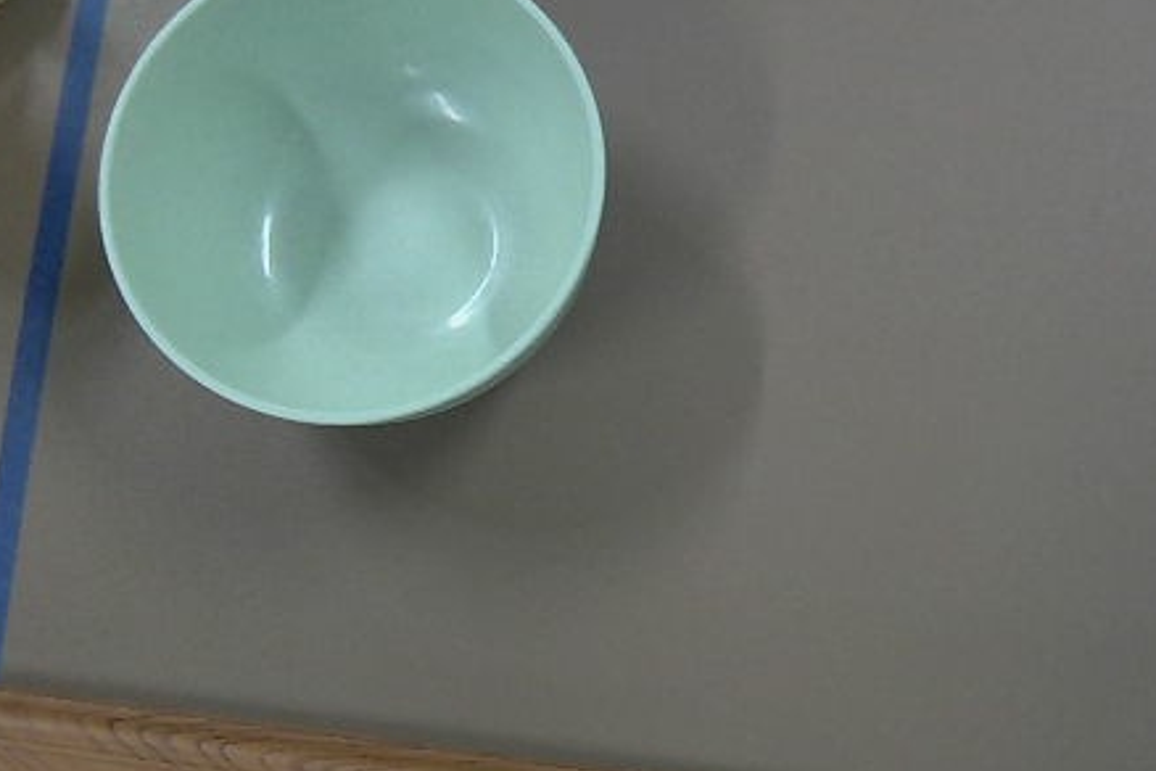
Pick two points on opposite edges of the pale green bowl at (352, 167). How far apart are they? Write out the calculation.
Actual span ≈ 13.4 cm
Edge pixels: (101, 182), (603, 182)
Span in the image = 603 - 101 = 502 px
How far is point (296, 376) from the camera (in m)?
0.35
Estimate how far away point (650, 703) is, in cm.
35.6
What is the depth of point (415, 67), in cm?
36.4
